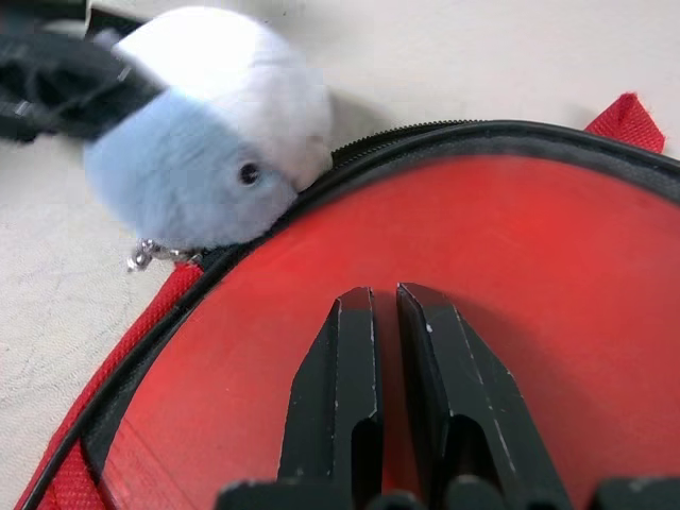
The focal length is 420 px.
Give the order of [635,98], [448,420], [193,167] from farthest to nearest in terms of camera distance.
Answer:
[635,98] → [193,167] → [448,420]

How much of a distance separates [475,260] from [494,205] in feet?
0.06

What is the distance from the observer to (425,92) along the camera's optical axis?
16.9cm

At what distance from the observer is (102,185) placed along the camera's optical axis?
0.362 feet

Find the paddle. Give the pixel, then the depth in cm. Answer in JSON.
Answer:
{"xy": [511, 266], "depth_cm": 11.0}

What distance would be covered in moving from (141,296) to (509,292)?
116 millimetres

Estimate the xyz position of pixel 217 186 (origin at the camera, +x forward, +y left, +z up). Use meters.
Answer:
(0.109, 0.031, 0.018)

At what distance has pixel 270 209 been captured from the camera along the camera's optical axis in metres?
0.12

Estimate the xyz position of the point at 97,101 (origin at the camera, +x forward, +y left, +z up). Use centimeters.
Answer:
(10.8, 6.2, 4.0)

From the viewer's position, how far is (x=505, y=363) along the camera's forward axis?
94 millimetres

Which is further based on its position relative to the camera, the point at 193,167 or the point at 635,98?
the point at 635,98

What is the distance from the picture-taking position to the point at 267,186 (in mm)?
114

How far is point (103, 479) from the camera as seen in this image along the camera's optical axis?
95 millimetres

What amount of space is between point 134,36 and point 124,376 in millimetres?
99

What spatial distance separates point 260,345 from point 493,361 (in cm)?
5.9

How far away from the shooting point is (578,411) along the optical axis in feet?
0.29

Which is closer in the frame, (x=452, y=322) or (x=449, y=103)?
(x=452, y=322)

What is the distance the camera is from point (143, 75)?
0.11 metres
